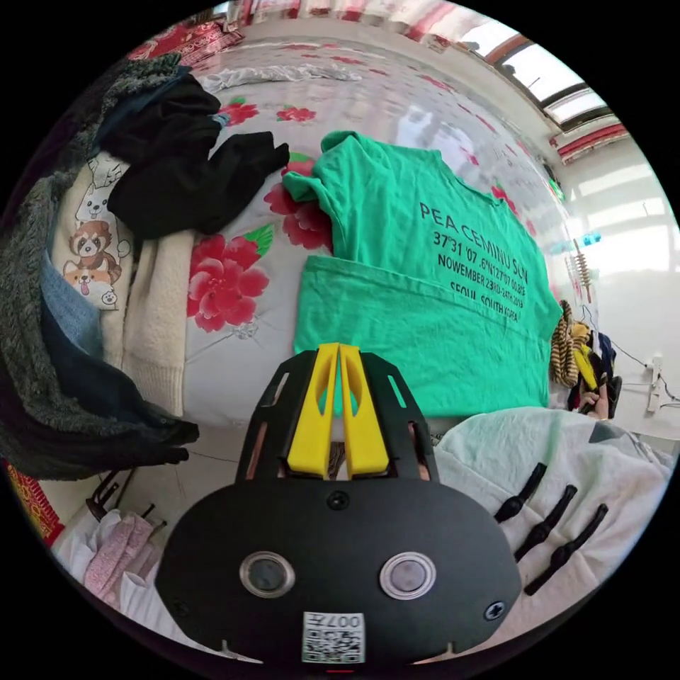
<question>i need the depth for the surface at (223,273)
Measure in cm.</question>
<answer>21.6</answer>
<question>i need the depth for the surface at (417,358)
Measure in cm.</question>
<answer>26.4</answer>
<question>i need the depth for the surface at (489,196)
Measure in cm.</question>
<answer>33.2</answer>
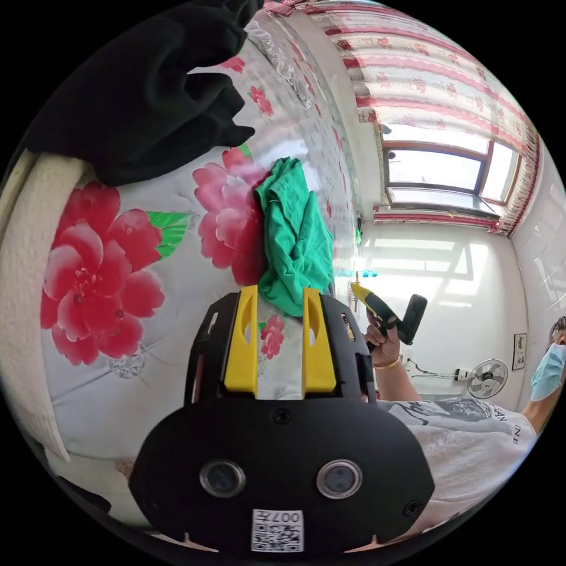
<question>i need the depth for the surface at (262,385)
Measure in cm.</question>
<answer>24.8</answer>
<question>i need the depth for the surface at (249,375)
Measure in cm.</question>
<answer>6.5</answer>
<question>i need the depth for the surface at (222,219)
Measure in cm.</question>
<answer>17.4</answer>
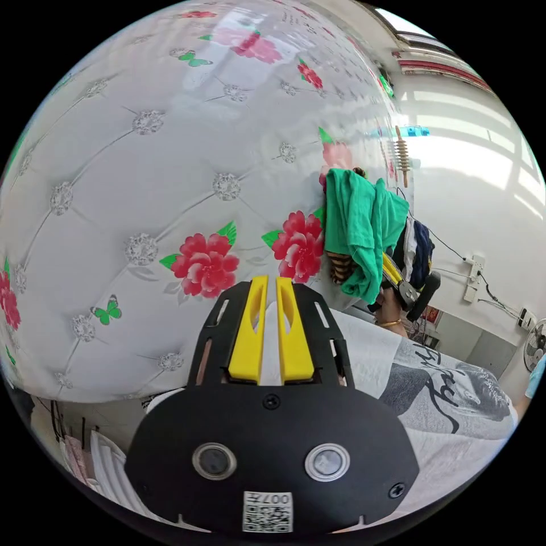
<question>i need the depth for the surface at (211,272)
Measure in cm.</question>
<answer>20.6</answer>
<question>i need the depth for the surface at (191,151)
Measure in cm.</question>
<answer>13.8</answer>
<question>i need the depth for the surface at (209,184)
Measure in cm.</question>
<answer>16.7</answer>
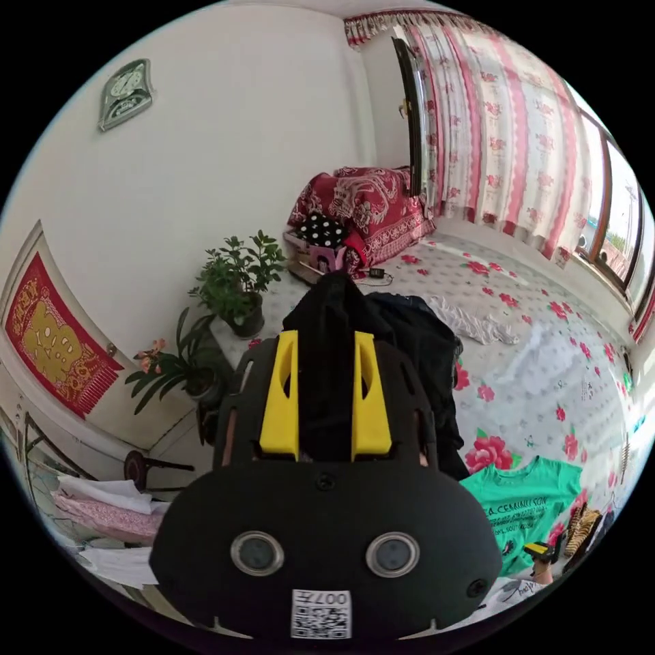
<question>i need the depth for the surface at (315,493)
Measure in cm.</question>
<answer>4.3</answer>
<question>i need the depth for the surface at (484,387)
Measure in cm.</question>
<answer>59.8</answer>
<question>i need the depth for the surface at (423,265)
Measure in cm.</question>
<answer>124.7</answer>
